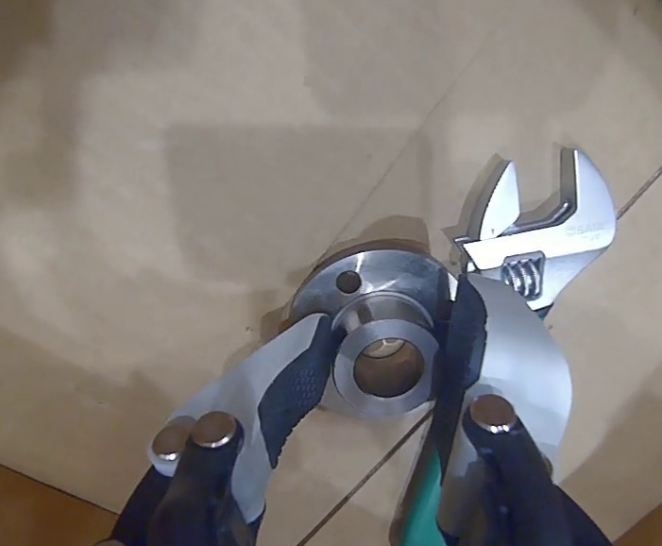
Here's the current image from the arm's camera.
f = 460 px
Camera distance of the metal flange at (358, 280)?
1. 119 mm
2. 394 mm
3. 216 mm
1
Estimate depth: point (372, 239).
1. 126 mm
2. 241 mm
1
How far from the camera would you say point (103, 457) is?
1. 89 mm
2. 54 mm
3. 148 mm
3
